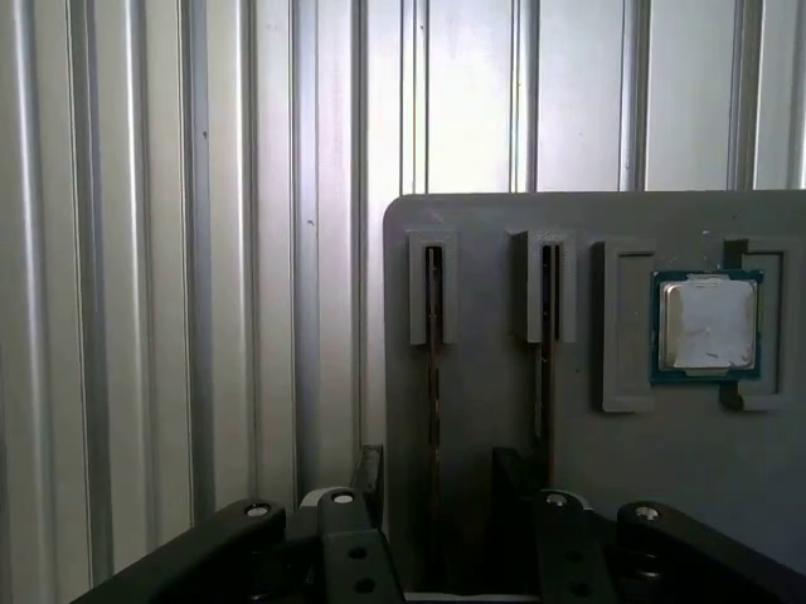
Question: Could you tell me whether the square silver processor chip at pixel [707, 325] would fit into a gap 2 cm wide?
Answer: no

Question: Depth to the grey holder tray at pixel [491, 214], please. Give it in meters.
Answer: approximately 0.17 m

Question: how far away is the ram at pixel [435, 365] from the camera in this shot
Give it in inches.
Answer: approximately 6 in

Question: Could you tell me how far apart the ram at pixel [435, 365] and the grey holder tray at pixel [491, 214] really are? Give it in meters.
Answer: approximately 0.06 m

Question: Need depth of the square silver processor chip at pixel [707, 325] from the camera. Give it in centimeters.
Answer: approximately 16 cm

